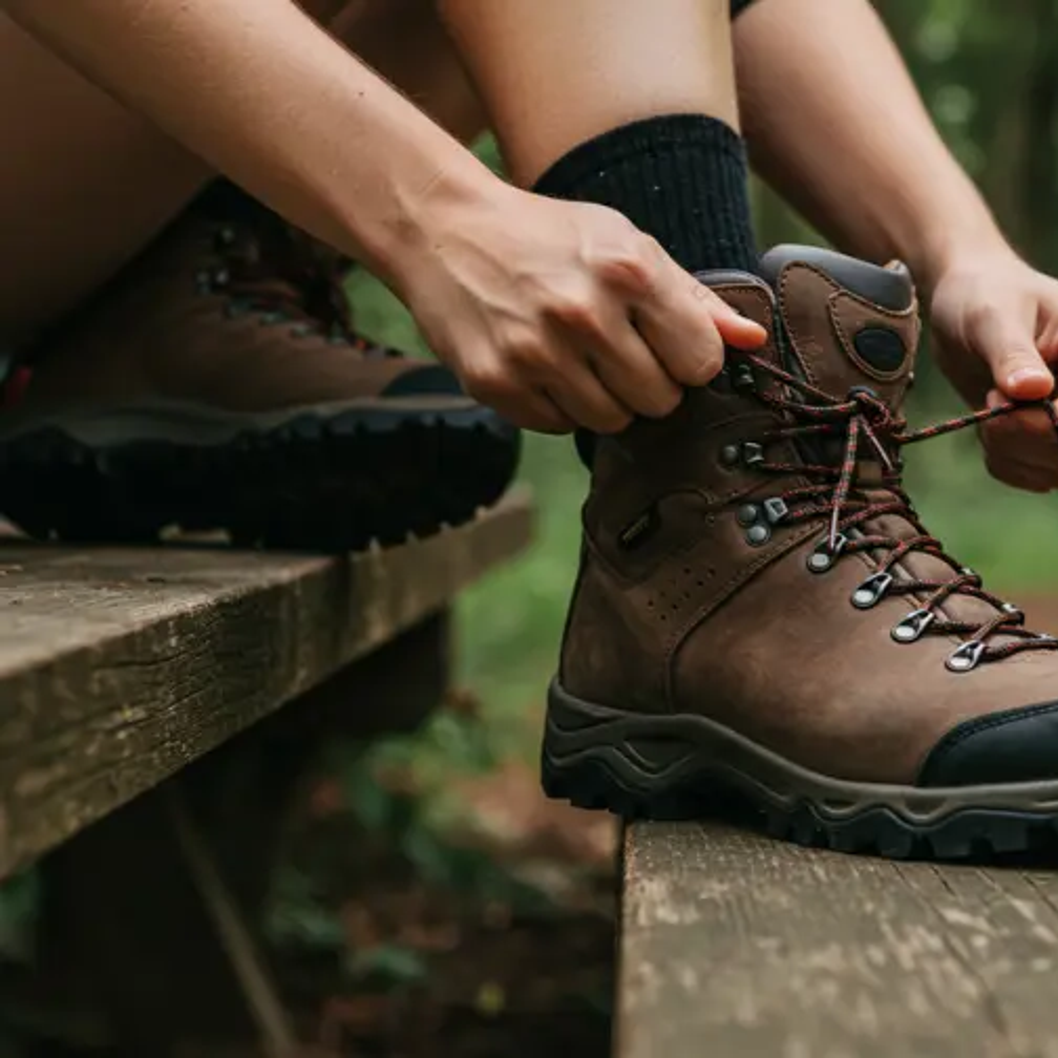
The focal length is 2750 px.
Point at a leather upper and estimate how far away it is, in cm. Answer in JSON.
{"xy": [800, 618], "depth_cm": 117.0}
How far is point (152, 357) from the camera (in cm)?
143.5
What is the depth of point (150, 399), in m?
1.418
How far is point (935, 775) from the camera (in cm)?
111.7
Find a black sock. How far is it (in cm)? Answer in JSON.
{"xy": [668, 185], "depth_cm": 123.4}
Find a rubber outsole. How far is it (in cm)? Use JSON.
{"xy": [870, 813], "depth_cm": 111.9}
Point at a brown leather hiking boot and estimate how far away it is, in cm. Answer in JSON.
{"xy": [838, 620], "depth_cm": 116.2}
